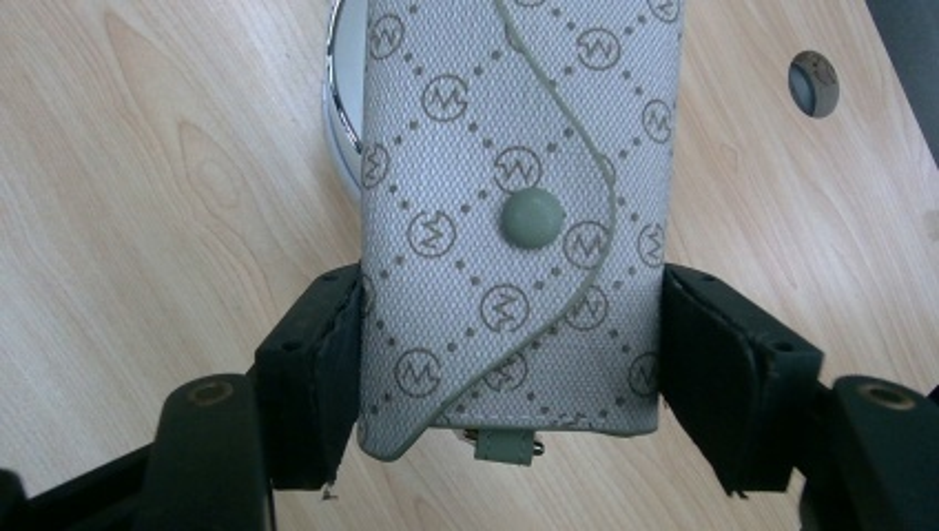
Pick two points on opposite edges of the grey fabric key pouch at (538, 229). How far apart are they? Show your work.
Actual size ~ 5.4 cm
Endpoints: (363, 228), (662, 231)
Size in pixels = sqrt((662 - 363)**2 + (231 - 228)**2) = 299 px
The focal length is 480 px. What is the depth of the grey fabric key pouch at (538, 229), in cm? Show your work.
Distance = focal length * actual size / size in pixels = 480 * 5.4 / 299 = 8.7 cm
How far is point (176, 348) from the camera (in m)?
0.216
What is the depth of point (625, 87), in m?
0.084
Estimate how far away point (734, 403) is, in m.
0.071
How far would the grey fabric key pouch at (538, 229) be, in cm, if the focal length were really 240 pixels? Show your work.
Distance = focal length * actual size / size in pixels = 240 * 5.4 / 299 = 4.3 cm
